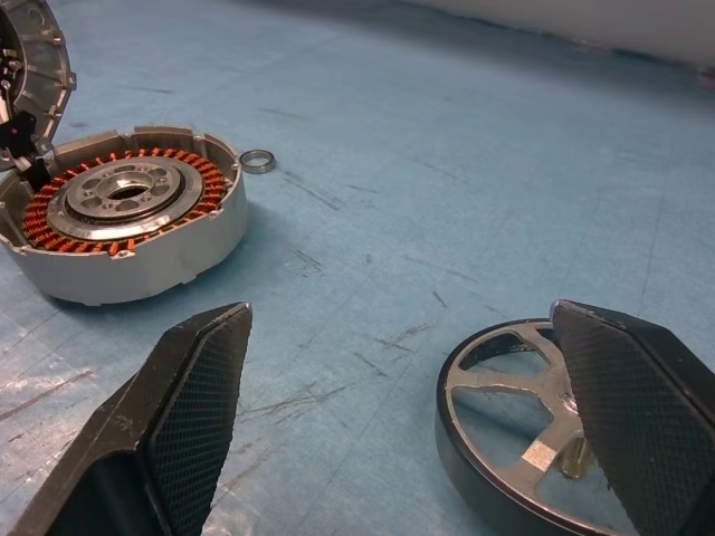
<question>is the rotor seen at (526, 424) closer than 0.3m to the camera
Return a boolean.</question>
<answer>true</answer>
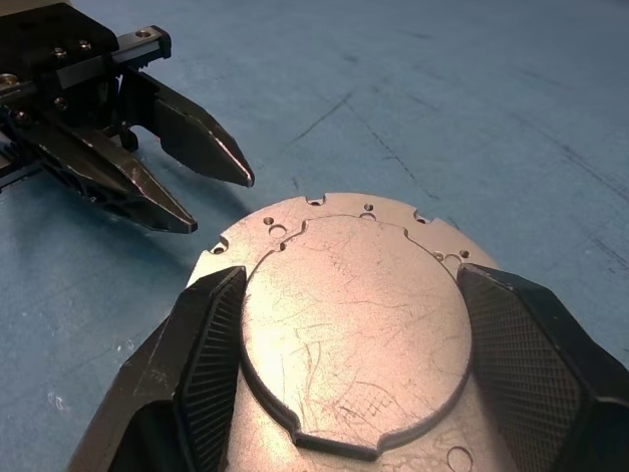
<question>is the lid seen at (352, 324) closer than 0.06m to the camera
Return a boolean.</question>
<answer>false</answer>
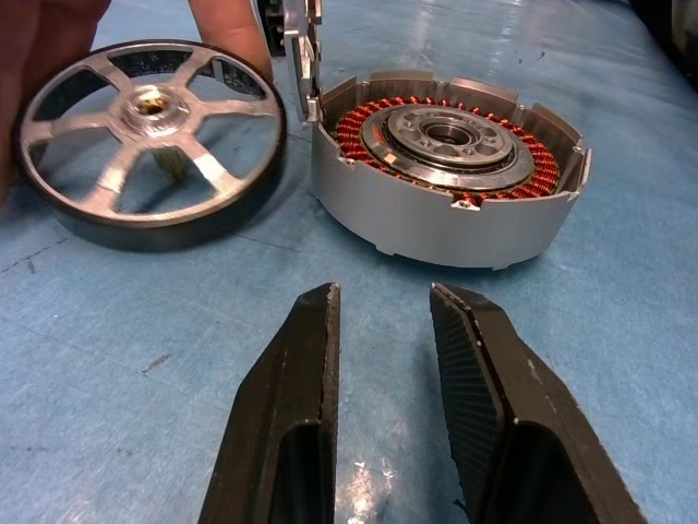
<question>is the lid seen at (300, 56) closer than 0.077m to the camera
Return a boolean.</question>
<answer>false</answer>
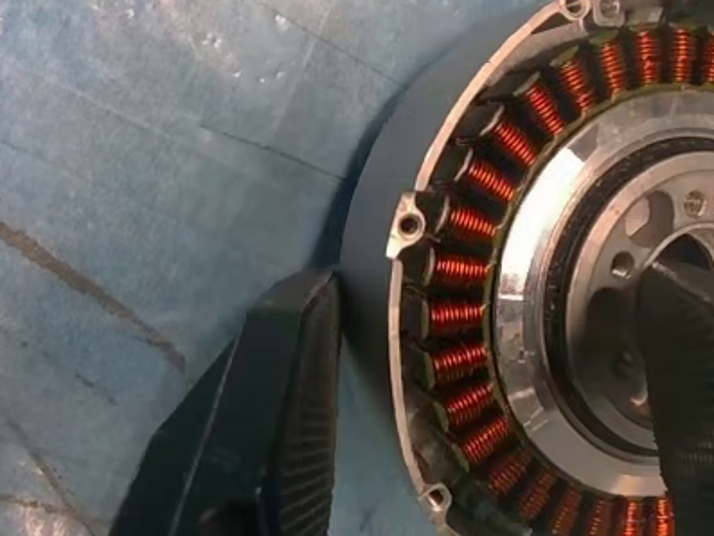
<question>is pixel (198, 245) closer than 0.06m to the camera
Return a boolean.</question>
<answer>false</answer>
